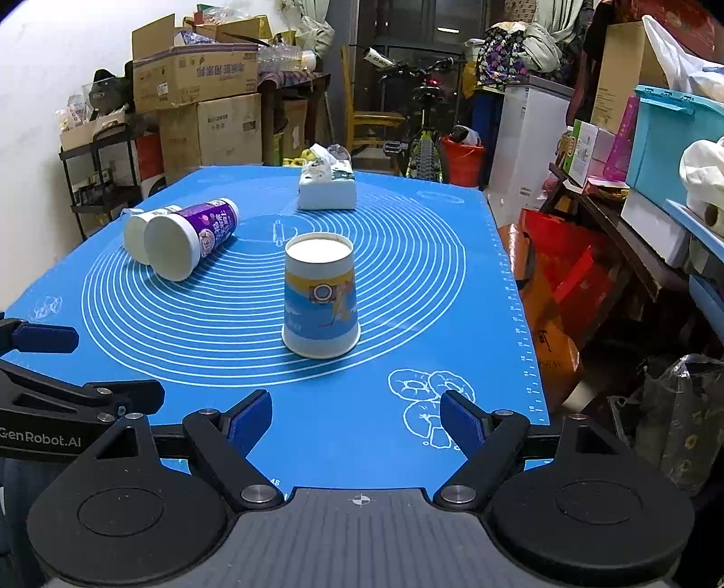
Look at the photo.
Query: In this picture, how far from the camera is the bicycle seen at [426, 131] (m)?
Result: The camera is 1.132 meters from the bicycle seen at [426, 131].
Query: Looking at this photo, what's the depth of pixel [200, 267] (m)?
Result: I'd estimate 0.375 meters.
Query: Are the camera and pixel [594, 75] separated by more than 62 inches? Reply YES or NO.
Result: NO
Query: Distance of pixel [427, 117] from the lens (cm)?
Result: Close to 109.9 centimeters.
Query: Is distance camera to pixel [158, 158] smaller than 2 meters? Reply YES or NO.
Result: YES
